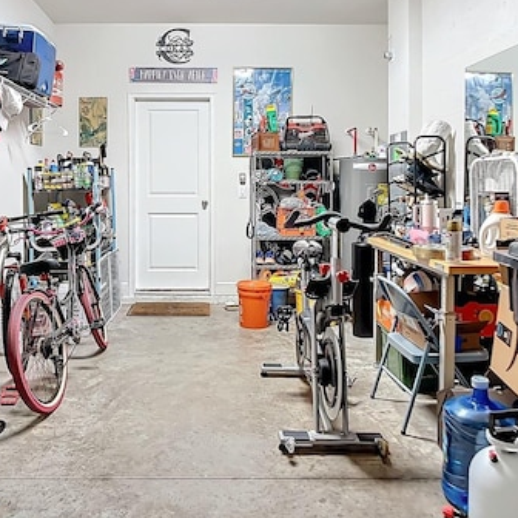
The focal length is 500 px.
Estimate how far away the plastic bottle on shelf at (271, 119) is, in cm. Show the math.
Edge pixels: (270, 103), (272, 132)
Actual size ≈ 29.5 cm
Apparent size = sqrt((272 - 270)^2 + (132 - 103)^2) = 29 px
Depth = focal length * actual size / apparent size = 500 * 29.5 / 29 = 508.6 cm
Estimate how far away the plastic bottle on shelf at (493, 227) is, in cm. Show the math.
Edge pixels: (506, 199), (481, 252)
Actual size ≈ 30.1 cm
Apparent size = sqrt((506 - 481)^2 + (252 - 199)^2) = 59 px
Depth = focal length * actual size / apparent size = 500 * 30.1 / 59 = 255.1 cm
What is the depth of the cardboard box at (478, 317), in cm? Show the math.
Edge pixels: (455, 310), (497, 310)
Actual size ≈ 22.2 cm
Apparent size = 497 - 455 = 42 px
Depth = focal length * actual size / apparent size = 500 * 22.2 / 42 = 264.3 cm
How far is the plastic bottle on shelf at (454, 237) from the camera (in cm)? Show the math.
Edge pixels: (454, 218), (453, 262)
Actual size ≈ 21.5 cm
Apparent size = sqrt((454 - 453)^2 + (262 - 218)^2) = 44 px
Depth = focal length * actual size / apparent size = 500 * 21.5 / 44 = 244.3 cm
